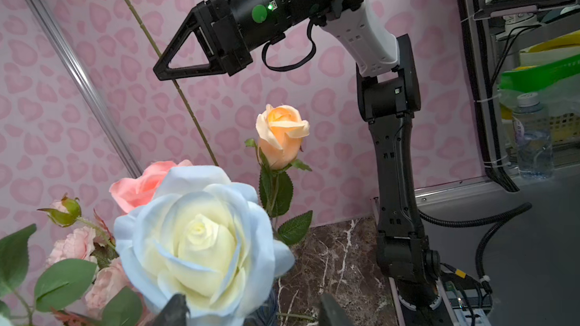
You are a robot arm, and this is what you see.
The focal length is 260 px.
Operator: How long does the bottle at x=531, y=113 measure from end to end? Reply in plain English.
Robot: It's 7 in long.
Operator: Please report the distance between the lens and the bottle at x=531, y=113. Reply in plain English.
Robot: Depth: 22 in.
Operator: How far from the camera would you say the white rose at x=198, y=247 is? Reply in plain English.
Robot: Somewhere near 5 in.
